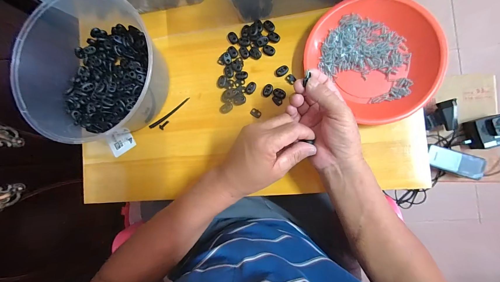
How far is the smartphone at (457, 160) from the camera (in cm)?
53.2
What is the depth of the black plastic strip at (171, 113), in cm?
40.6
